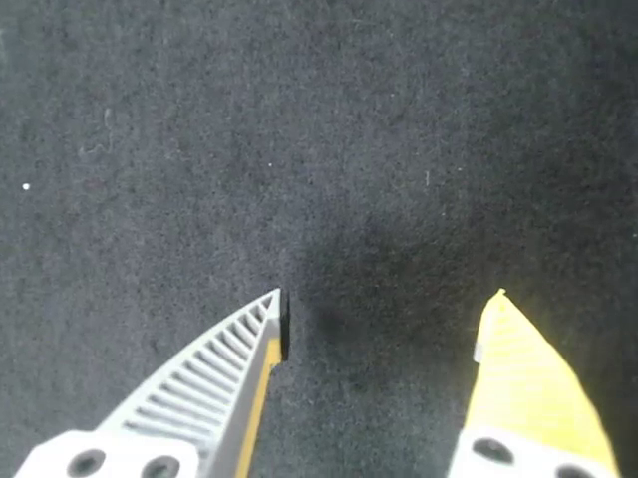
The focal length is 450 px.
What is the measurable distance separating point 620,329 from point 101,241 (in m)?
0.154

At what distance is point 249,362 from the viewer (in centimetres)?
9.6

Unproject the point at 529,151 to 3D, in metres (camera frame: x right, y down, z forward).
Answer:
(0.062, -0.023, 0.127)

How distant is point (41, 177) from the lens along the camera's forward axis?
0.143 meters

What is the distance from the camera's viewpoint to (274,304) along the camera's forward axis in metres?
0.114

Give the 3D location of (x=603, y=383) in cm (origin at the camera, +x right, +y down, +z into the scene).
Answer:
(8.3, 4.2, 12.7)

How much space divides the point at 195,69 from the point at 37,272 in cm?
8.1

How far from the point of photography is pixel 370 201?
0.434 ft

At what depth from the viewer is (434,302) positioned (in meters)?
0.132

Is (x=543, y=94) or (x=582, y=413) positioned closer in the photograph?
(x=582, y=413)

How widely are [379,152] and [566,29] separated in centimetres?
6.0

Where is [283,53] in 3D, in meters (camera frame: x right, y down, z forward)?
(-0.007, -0.053, 0.133)

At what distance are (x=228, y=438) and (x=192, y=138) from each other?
0.089 metres

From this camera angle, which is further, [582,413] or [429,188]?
[429,188]

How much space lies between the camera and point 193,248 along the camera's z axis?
139mm

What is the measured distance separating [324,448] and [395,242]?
6.6cm

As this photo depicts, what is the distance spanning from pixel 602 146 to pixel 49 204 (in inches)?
6.46

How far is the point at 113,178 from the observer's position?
0.141m

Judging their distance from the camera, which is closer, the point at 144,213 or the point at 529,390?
the point at 529,390

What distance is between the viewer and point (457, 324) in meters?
0.131

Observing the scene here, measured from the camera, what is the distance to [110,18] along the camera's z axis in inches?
5.44
